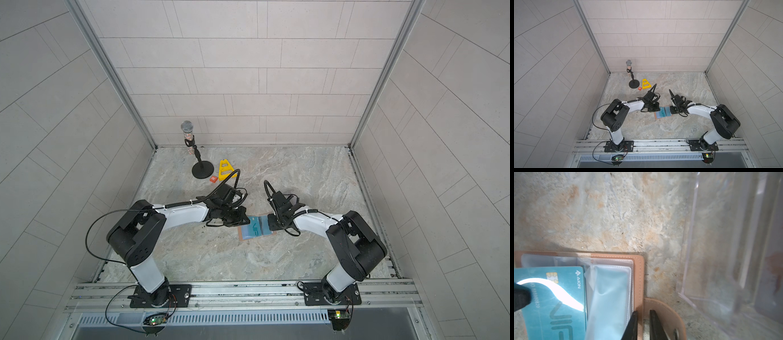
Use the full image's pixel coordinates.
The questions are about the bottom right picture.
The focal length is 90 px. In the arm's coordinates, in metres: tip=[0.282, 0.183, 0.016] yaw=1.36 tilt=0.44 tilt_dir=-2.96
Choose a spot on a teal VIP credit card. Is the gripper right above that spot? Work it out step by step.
Teal VIP credit card: pixel (557, 303)
Spot straight below the gripper: (645, 313)
Offset right in the image ≈ -0.092 m
Offset up in the image ≈ 0.008 m
Image right, in the arm's axes = (cos(yaw), sin(yaw)) = (cos(1.36), sin(1.36)) = (0.209, 0.978)
Image up, in the arm's axes = (-sin(yaw), cos(yaw)) = (-0.978, 0.209)
Move = offset right × image right + offset up × image up = -0.092 × (0.209, 0.978) + 0.008 × (-0.978, 0.209) = (-0.027, -0.088) m
New position = tip + move = (0.282, 0.183) + (-0.027, -0.088) = (0.255, 0.095) m
Distance to move = √((-0.027)² + (-0.088)²) = 0.092 m
Lined up (within 0.02 m)? 0.092 ≥ 0.02, so no
